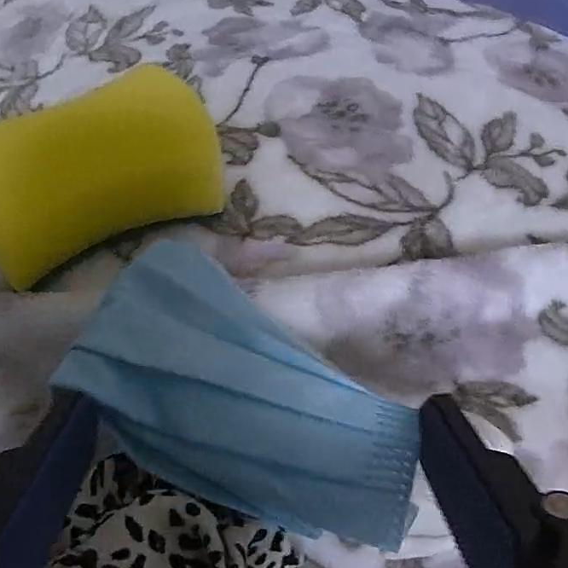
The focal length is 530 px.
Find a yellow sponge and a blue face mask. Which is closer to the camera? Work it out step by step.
Yellow sponge: pixel (130, 153), depth ≈ 18.1 cm
Blue face mask: pixel (210, 396), depth ≈ 11.0 cm
Compare the depths: 11.0 < 18.1
Answer: blue face mask
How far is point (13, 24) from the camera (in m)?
0.30
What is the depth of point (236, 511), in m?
0.11
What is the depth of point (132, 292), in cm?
13.1
